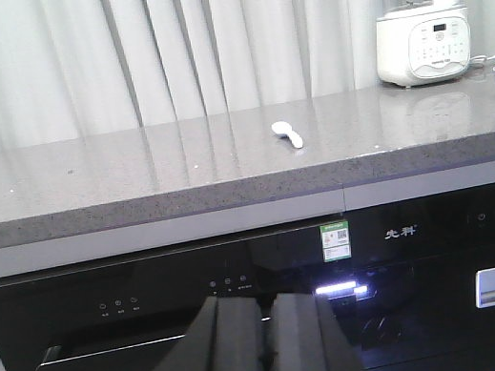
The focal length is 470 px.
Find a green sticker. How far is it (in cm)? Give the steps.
Pixel: (335, 240)
Edge pixels: (321, 242), (349, 239)
Size in pixels = sqrt((349 - 321)^2 + (242 - 239)^2) = 28 px
Actual size ≈ 4.5 cm
Depth = focal length * actual size / size in pixels = 470 * 4.5 / 28 = 75.5 cm
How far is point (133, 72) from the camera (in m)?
1.244
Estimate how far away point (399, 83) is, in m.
1.171
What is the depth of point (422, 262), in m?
0.796
